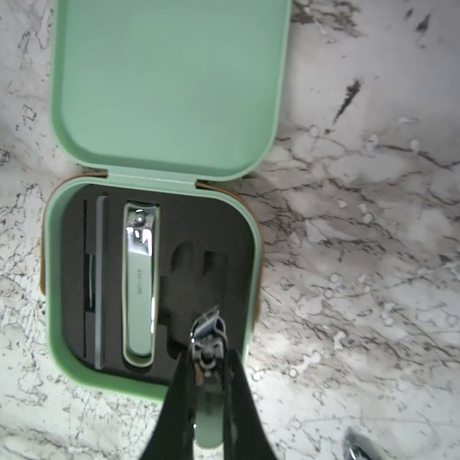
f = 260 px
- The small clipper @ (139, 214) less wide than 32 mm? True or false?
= true
